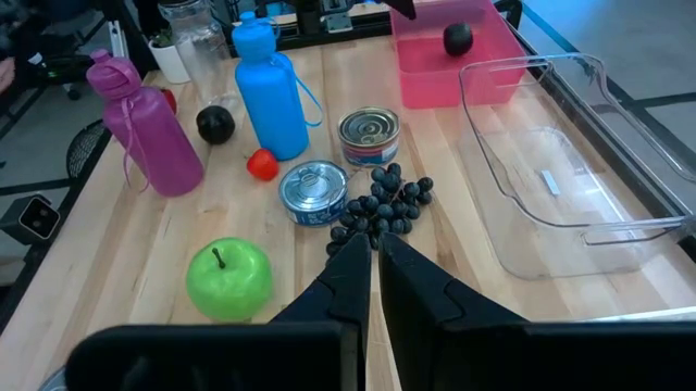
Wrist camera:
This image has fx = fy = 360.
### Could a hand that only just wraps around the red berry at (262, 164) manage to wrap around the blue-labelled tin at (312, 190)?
no

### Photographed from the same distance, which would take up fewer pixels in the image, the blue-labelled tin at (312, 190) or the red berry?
the red berry

